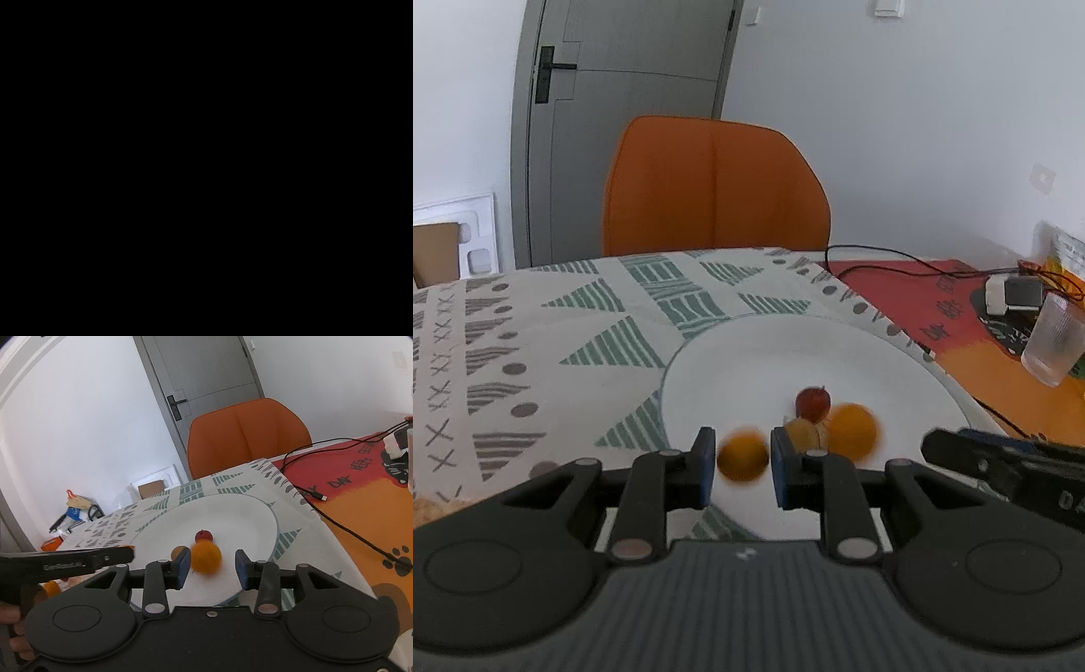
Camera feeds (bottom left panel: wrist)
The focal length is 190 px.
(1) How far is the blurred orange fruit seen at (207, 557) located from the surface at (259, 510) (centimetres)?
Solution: 9.0 cm
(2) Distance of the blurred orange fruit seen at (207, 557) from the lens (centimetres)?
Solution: 20.6 cm
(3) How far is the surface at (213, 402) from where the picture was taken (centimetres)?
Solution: 146.4 cm
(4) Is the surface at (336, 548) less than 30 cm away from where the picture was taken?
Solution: Yep
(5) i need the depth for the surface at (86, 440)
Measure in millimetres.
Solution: 1486 mm
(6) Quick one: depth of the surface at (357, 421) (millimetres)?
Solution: 570 mm
